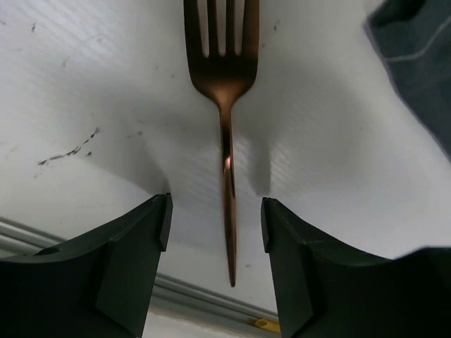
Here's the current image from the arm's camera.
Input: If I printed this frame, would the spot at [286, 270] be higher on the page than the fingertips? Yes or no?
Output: no
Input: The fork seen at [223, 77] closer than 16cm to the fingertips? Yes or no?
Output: yes
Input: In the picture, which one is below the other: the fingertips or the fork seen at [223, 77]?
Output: the fingertips
